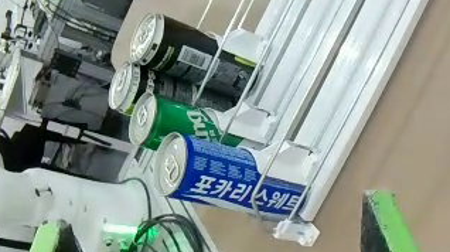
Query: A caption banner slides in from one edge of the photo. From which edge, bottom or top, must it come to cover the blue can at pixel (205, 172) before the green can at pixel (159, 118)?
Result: bottom
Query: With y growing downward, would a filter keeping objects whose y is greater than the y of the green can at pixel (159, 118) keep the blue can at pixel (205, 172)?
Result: yes
